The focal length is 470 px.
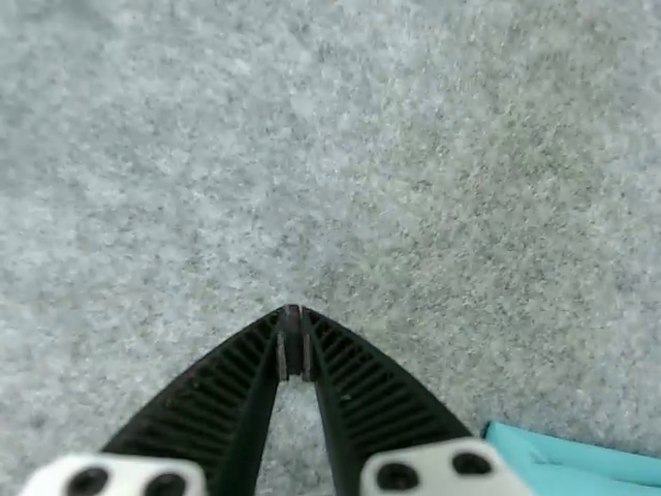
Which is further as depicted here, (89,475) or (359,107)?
(359,107)

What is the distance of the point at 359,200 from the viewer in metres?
0.139

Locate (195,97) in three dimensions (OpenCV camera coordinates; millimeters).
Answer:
(-33, -39, 127)

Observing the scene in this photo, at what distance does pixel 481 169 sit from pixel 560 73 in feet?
0.120

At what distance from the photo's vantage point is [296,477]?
14.7 cm

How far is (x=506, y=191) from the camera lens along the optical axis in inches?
5.76

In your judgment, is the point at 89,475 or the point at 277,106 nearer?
the point at 89,475

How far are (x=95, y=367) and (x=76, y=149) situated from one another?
60 millimetres

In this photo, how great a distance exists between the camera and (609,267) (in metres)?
0.154

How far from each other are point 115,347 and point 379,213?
3.33 inches

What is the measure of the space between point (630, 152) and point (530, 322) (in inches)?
2.44

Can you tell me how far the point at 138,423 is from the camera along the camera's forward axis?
8.5cm

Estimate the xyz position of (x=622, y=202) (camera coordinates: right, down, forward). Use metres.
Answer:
(0.097, -0.013, 0.151)

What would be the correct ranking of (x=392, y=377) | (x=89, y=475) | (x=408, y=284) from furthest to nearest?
(x=408, y=284) > (x=392, y=377) > (x=89, y=475)

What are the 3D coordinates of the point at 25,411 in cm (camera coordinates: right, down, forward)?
(-8.1, 4.7, 13.0)

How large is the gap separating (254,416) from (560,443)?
11.3cm

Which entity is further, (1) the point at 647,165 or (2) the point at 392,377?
(1) the point at 647,165

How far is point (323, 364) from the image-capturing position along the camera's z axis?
0.336 feet

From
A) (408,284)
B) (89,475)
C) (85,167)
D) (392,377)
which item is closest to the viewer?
(89,475)

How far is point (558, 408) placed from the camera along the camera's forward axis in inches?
6.28

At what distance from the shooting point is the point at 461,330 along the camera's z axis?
150 mm

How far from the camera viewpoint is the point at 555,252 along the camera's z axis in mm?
151

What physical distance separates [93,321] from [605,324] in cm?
16.0
